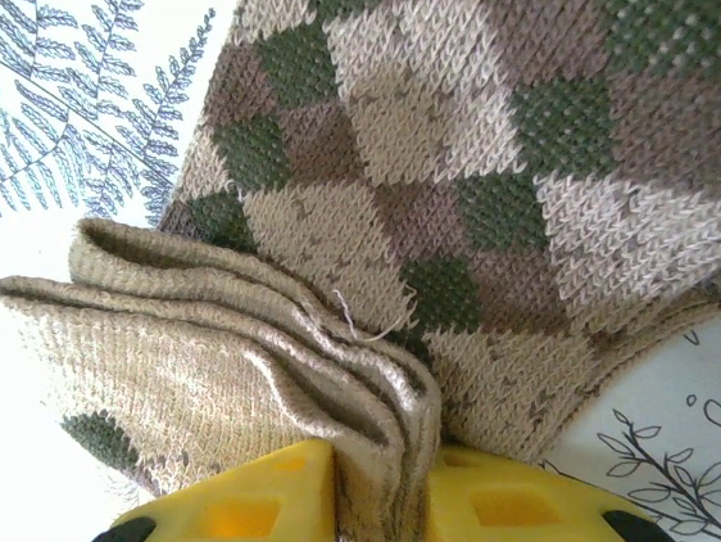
<question>I'd like the distance from the camera to the brown-tan argyle knitted sock near (x=471, y=153).
A. 67 mm
B. 116 mm
C. 199 mm</question>
<answer>A</answer>
<question>Find the depth of pixel (x=380, y=244).
A. 8 mm
B. 17 mm
C. 78 mm
D. 36 mm</question>
<answer>C</answer>
<question>How far is pixel (x=280, y=478) from the brown-tan argyle knitted sock near (x=471, y=153)?
A. 54 mm
B. 34 mm</question>
<answer>A</answer>
<question>Which is nearer in depth, pixel (x=370, y=382) or pixel (x=653, y=540)?
A. pixel (x=653, y=540)
B. pixel (x=370, y=382)</question>
<answer>A</answer>
<question>From the camera's viewpoint, is pixel (x=167, y=301) closer in than pixel (x=684, y=281)?
A. No
B. Yes</question>
<answer>A</answer>
<question>At what distance from the camera does pixel (x=373, y=393) appear?
A. 81 mm
B. 49 mm</question>
<answer>A</answer>
<question>What is the true 3D distance from pixel (x=380, y=244) to pixel (x=373, y=393)?
A. 49 mm
B. 24 mm
C. 12 mm</question>
<answer>B</answer>
<question>Find the distance between pixel (x=280, y=478) and the camera.
A. 74 mm
B. 53 mm</question>
<answer>A</answer>
